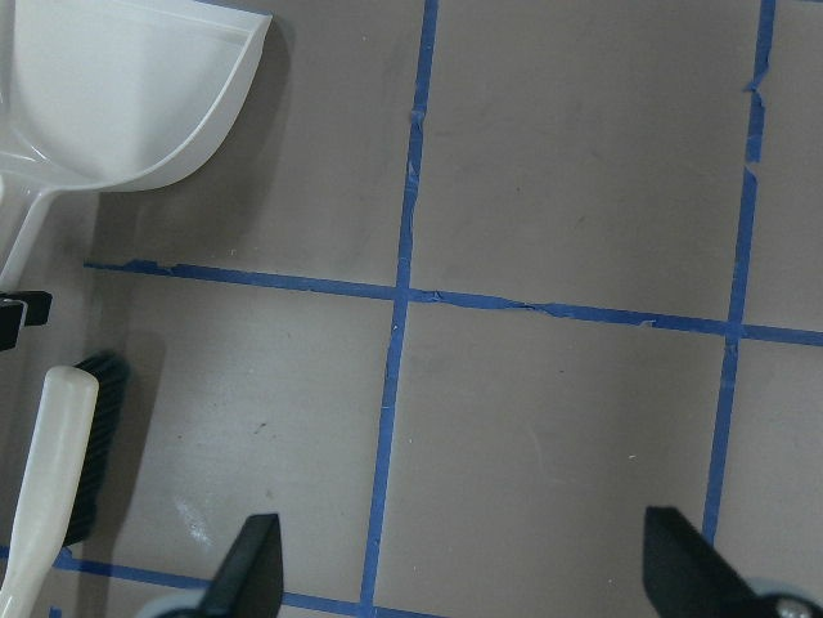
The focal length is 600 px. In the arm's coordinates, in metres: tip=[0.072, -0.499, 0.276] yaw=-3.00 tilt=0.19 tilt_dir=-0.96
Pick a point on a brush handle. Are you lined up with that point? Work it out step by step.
Brush handle: pixel (70, 389)
Where the gripper would land: (465, 408)
Offset right in the image ≈ -0.270 m
Offset up in the image ≈ 0.023 m
Image right, in the arm's axes = (cos(yaw), sin(yaw)) = (cos(-3.00), sin(-3.00)) = (-0.990, -0.141)
Image up, in the arm's axes = (-sin(yaw), cos(yaw)) = (0.141, -0.990)
Move = offset right · image right + offset up · image up = -0.270 · (-0.990, -0.141) + 0.023 · (0.141, -0.990) = (0.271, 0.015) m
Goal = tip + move = (0.072, -0.499) + (0.271, 0.015) = (0.343, -0.484) m
Distance to move = √(0.271² + 0.015²) = 0.271 m
Lined up (within 0.02 m)? 0.271 ≥ 0.02, so no
